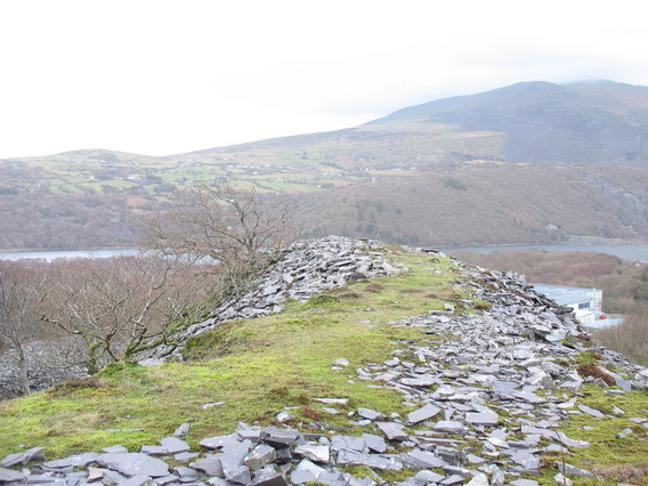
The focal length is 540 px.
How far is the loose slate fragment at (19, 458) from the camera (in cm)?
484.0
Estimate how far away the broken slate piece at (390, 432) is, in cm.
614.6
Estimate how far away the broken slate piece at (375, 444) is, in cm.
580.9
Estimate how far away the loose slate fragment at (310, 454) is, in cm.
524.2
